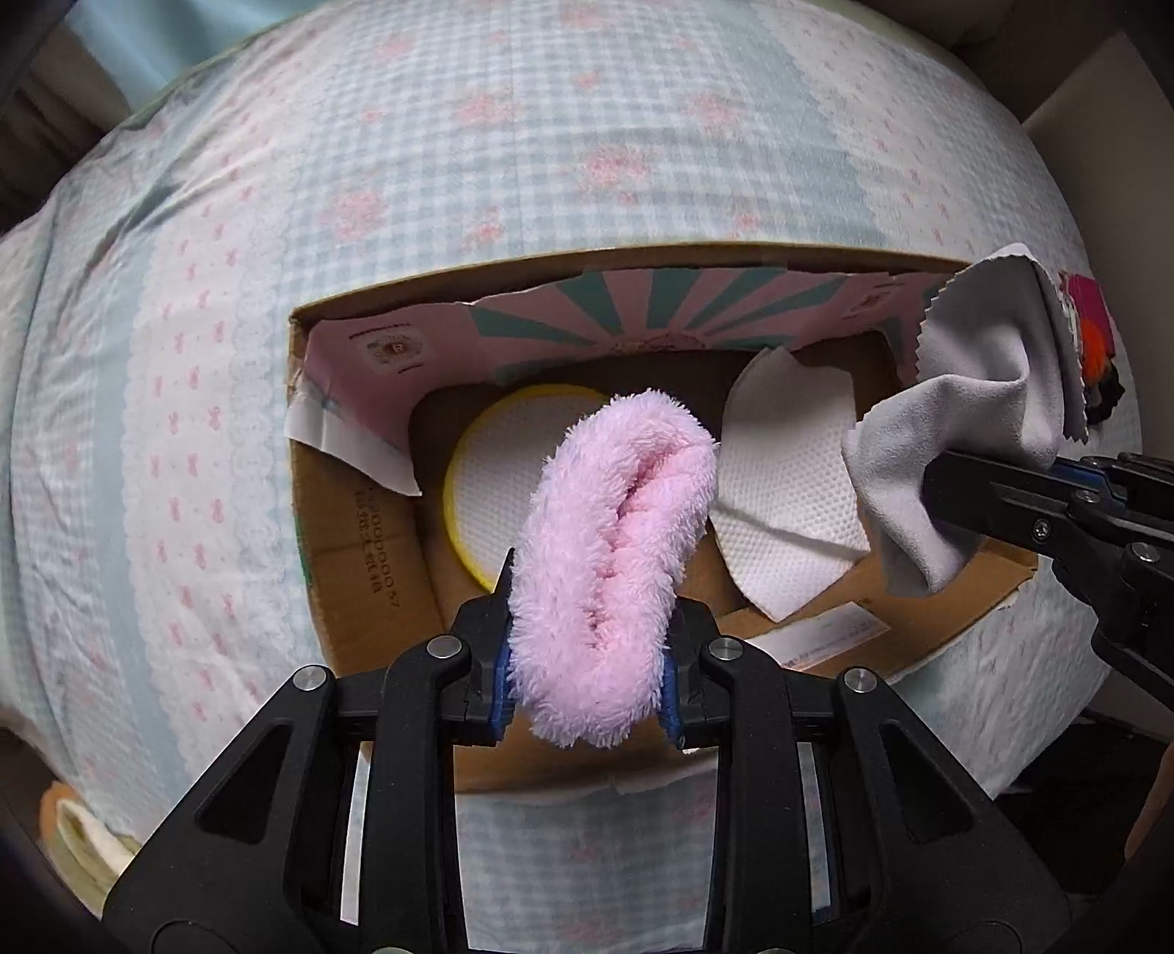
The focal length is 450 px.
**How far are the cardboard box @ <385, 577> and the bedspread @ <368, 140> from each other in cm? Tell me briefly.**
Looks like 30.0 cm.

**How broad is the fluffy pink cloth in cm? Tell me briefly.**
I'd say 3.2 cm.

